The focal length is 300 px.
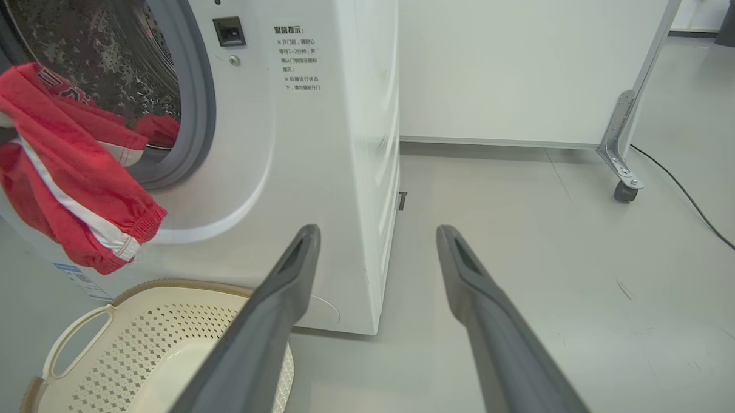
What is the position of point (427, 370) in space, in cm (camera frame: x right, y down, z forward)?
(9.6, 26.5, 45.8)

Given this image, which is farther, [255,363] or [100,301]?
[100,301]

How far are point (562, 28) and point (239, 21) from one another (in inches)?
30.59

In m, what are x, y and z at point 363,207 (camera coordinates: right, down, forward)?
(-0.005, 0.002, 0.331)

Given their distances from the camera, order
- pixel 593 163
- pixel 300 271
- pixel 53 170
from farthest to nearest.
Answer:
pixel 593 163 → pixel 53 170 → pixel 300 271

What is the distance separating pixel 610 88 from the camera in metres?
0.76

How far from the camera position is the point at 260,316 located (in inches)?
2.89

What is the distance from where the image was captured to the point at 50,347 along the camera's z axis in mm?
515

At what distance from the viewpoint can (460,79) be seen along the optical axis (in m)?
0.81

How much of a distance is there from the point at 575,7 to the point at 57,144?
0.94m

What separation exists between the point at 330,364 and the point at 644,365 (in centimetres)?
50.3

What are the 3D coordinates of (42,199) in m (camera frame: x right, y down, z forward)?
(-0.270, -0.006, 0.234)

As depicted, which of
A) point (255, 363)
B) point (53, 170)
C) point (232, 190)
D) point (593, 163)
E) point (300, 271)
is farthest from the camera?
point (593, 163)

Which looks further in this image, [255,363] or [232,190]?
[232,190]

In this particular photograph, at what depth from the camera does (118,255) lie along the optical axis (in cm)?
26.6

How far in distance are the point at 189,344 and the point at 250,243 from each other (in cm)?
29.0

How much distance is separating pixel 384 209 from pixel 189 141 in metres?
0.32

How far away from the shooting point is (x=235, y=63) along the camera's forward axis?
260 mm

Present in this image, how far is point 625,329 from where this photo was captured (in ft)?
1.59

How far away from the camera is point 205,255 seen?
0.40 metres

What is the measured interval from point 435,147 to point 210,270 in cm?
85.5

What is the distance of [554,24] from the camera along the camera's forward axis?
0.71m

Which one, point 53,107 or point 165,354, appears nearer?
point 53,107
